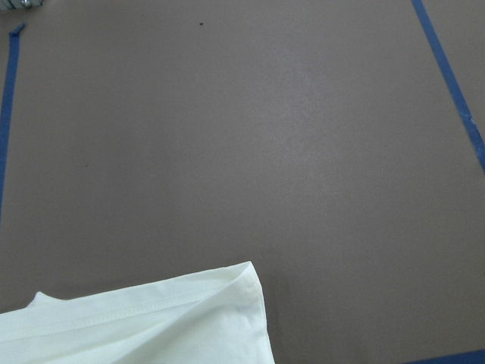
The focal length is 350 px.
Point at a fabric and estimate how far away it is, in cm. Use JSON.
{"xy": [202, 318], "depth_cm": 24.6}
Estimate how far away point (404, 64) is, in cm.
32.5
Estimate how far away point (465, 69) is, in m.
0.320
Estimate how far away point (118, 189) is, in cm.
28.7
